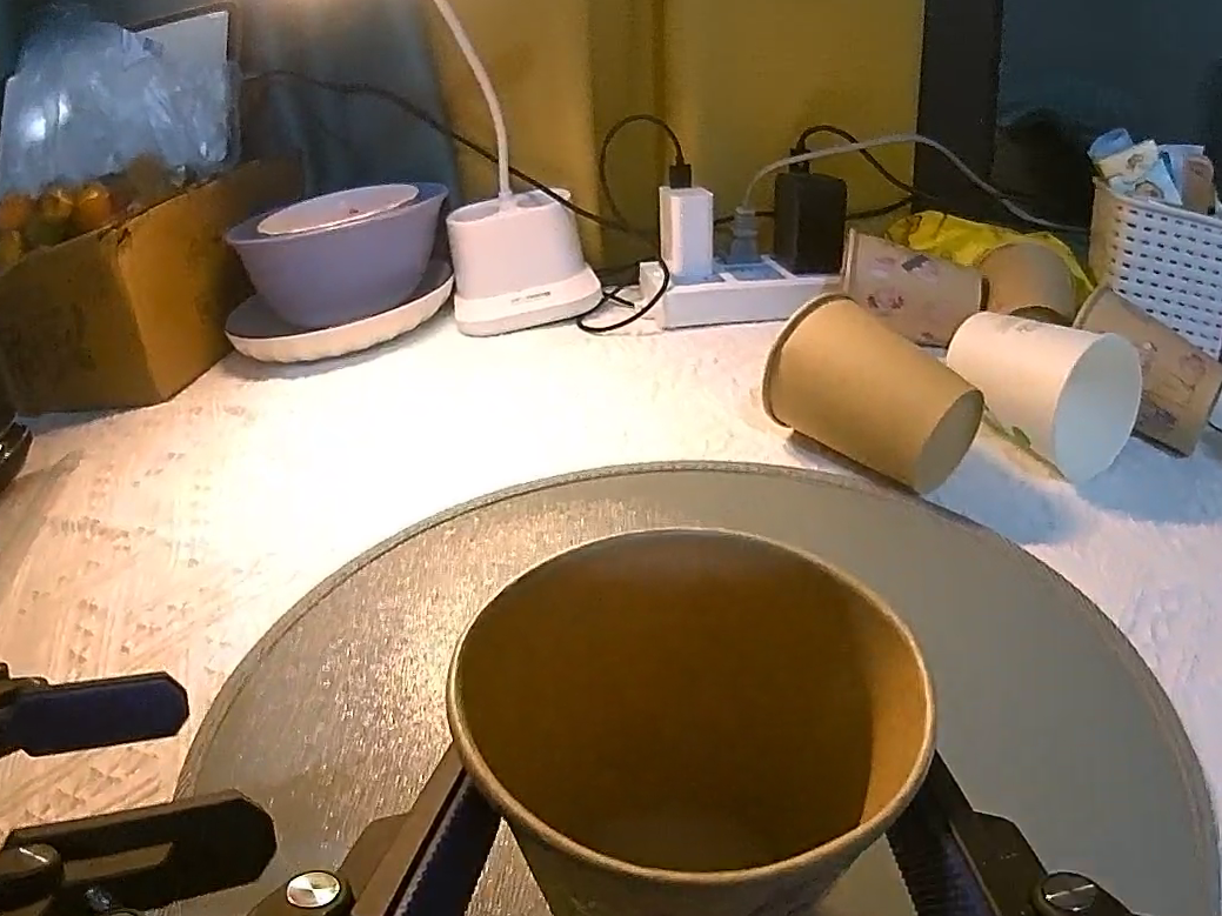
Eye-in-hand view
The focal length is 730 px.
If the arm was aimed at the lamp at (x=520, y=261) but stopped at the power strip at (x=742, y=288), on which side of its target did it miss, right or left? right
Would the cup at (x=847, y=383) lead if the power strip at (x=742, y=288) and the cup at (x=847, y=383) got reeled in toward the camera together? yes
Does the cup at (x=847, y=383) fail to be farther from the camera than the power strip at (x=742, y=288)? yes
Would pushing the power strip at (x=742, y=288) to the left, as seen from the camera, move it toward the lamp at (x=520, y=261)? yes
